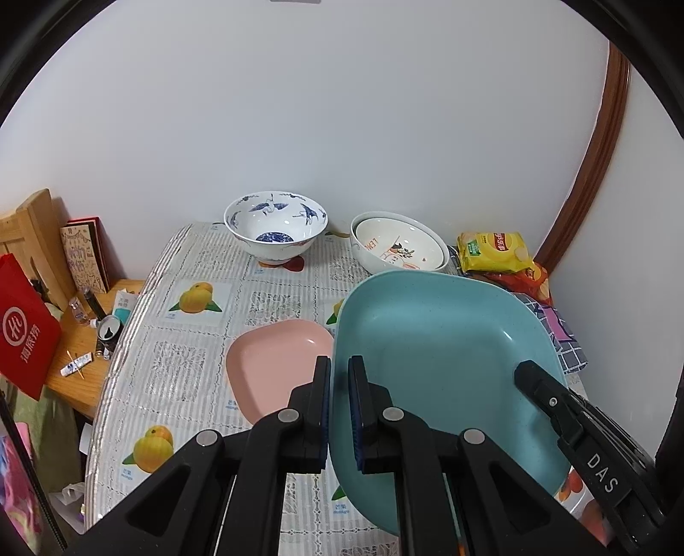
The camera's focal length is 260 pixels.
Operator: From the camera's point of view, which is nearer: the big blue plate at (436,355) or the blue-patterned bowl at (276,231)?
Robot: The big blue plate.
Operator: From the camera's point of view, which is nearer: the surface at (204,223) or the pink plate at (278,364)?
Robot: The pink plate at (278,364).
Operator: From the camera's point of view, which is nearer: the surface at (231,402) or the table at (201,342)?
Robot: The surface at (231,402).
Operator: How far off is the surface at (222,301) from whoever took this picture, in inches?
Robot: 15.0 inches.
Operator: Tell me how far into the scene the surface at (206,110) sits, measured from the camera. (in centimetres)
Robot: 35.6 centimetres.
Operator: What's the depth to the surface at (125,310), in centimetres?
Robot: 45.9 centimetres.
